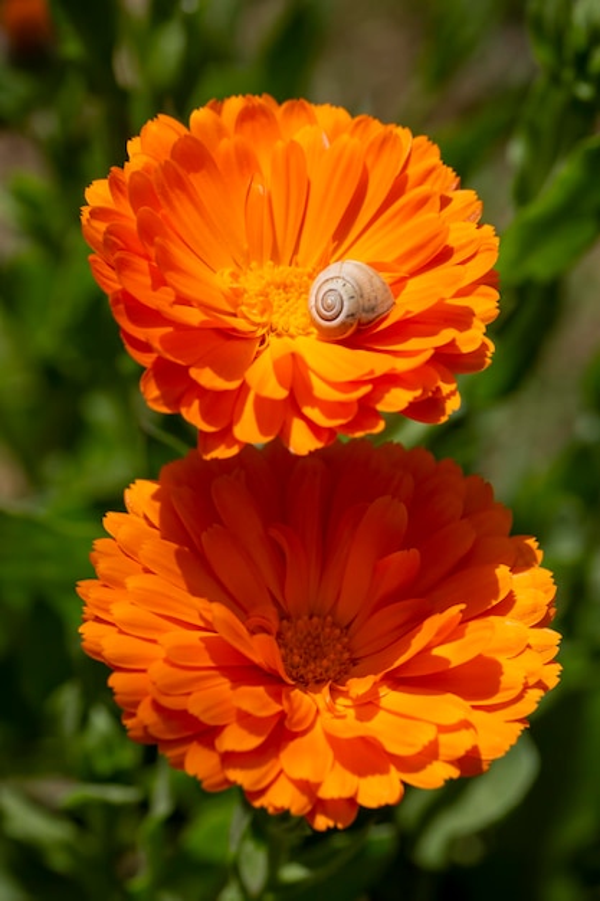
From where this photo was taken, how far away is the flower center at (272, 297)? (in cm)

23.6 centimeters, roughly.

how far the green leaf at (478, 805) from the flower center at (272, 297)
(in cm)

Roughly 10.2 centimeters in a straight line.

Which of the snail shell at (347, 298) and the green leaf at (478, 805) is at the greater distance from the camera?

It's the green leaf.

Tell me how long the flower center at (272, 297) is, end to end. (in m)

0.013 meters.

